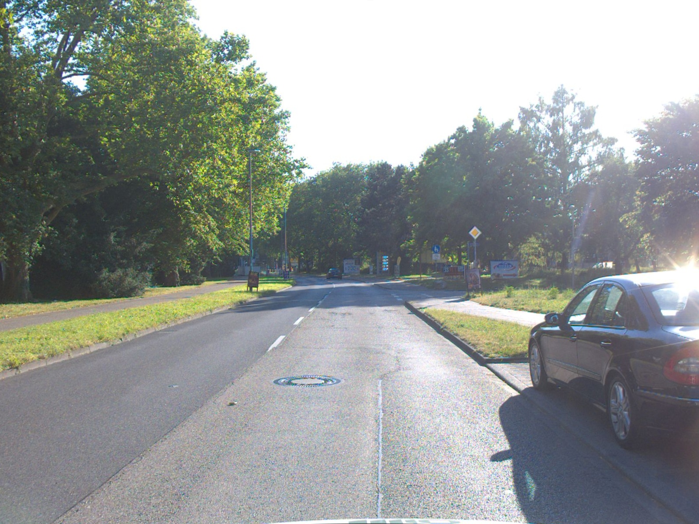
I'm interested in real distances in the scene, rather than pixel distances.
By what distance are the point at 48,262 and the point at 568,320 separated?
31.3 metres

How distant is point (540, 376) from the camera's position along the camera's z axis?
8920 millimetres

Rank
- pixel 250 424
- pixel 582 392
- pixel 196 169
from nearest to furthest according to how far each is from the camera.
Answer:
1. pixel 250 424
2. pixel 582 392
3. pixel 196 169

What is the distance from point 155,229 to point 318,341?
3198 cm

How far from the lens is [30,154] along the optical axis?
31.2m

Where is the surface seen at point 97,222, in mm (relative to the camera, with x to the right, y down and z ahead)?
(-13403, -1989, 37938)

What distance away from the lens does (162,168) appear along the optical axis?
2990 centimetres

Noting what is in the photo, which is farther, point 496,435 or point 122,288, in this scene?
point 122,288

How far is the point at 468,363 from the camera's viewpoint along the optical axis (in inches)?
456

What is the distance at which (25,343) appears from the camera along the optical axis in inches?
563

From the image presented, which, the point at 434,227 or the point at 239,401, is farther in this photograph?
the point at 434,227

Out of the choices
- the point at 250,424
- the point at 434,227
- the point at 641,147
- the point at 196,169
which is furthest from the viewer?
the point at 434,227

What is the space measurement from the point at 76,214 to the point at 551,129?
4726 cm

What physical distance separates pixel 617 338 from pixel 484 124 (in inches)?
1975

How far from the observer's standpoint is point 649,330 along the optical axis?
19.2 feet

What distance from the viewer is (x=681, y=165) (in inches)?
1168

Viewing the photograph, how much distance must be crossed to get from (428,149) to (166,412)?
6266 centimetres

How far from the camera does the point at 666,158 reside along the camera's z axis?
2875 cm

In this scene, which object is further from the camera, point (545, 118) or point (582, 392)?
point (545, 118)

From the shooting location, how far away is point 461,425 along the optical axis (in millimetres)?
7039

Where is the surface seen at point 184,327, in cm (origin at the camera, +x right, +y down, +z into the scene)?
(-470, 177, 2027)

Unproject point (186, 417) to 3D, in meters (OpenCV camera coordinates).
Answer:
(-1.73, 1.58, 7.58)

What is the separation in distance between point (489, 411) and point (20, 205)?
77.0 ft
